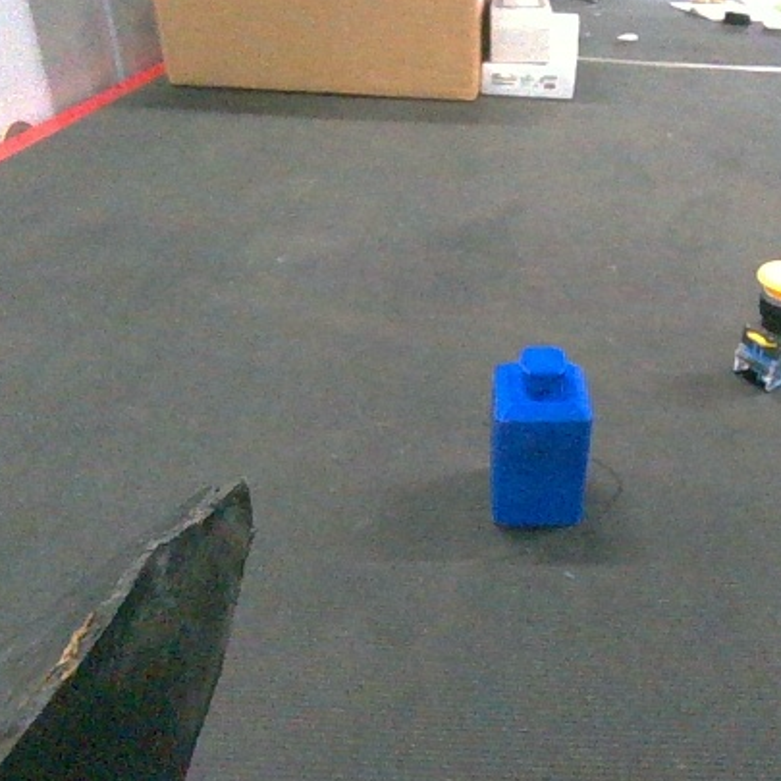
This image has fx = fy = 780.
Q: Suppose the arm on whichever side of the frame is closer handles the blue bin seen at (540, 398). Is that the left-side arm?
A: no
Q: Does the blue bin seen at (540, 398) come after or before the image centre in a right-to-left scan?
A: before
